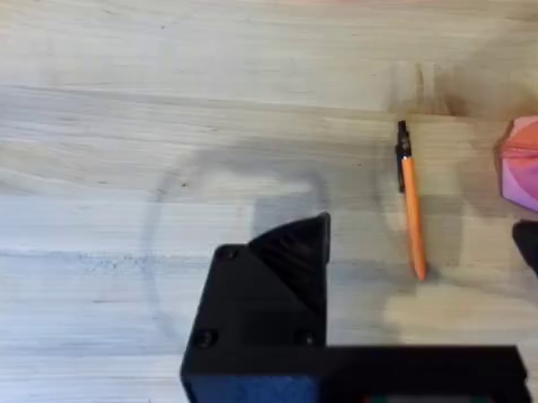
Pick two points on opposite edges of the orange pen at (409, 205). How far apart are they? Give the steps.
Real size ≈ 14.7 cm
Opposite edges: (399, 121), (419, 280)
Size in pixels = √((419 - 399)² + (280 - 121)²) = 160 px
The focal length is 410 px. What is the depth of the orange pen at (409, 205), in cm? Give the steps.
Distance from the camera = focal length × real size / size in pixels = 410 × 14.7 / 160 = 37.7 cm
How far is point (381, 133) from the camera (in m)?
0.374
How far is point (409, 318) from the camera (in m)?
0.382
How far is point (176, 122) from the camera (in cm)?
35.8
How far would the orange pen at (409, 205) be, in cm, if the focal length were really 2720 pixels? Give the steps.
Distance from the camera = focal length × real size / size in pixels = 2720 × 14.7 / 160 = 249.9 cm
